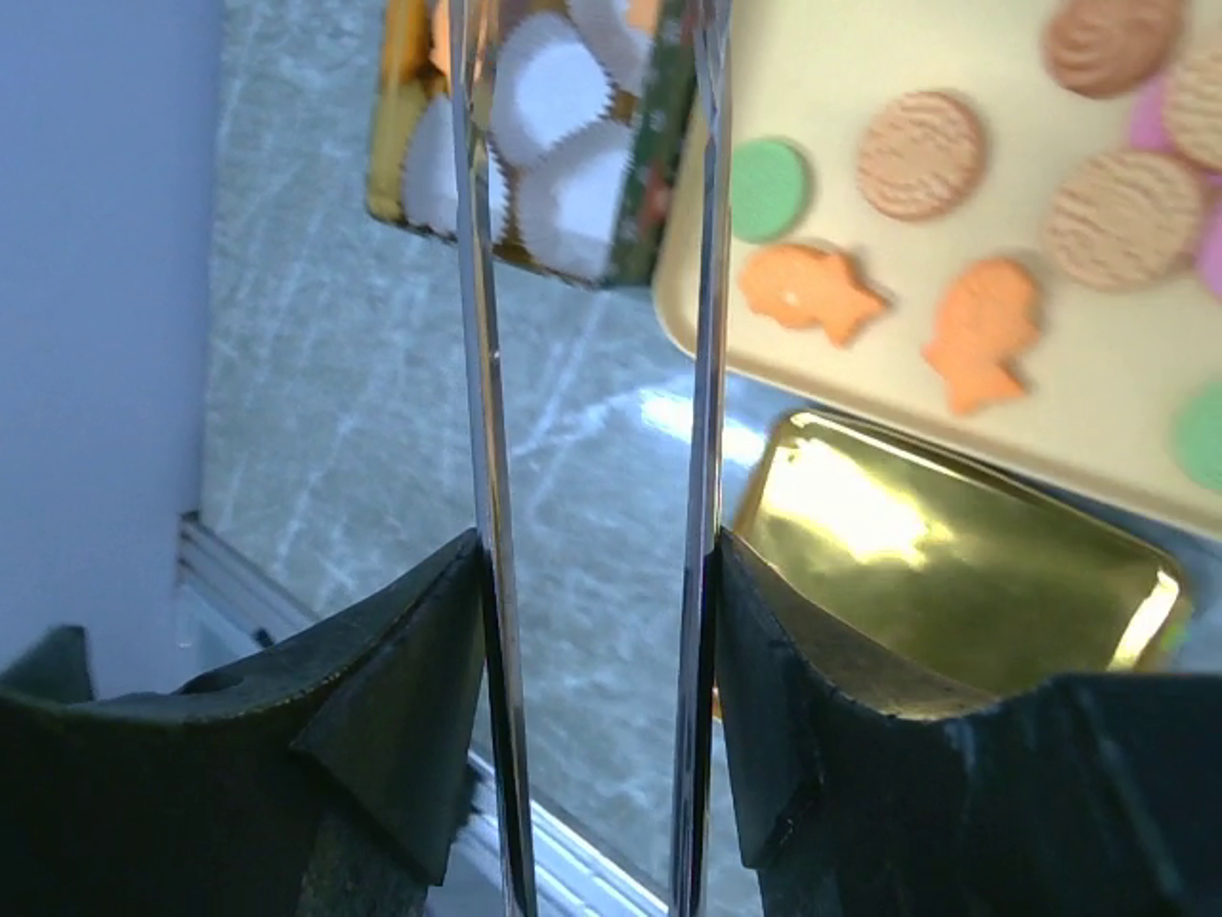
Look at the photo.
I'm curious how wide the orange fish cookie seen at column 799, row 285 is.
=> Edge to edge, the orange fish cookie seen at column 799, row 285 spans 34 millimetres.
Which of the orange fish cookie seen at column 799, row 285 or the pale orange cookie seen at column 1127, row 218 is the shorter distance from the camera?
=> In the comparison between the orange fish cookie seen at column 799, row 285 and the pale orange cookie seen at column 1127, row 218, the closer to the camera is the pale orange cookie.
In the real world, how long is the orange fish cookie seen at column 799, row 285?
=> In the real world, the longest dimension of the orange fish cookie seen at column 799, row 285 is about 62 millimetres.
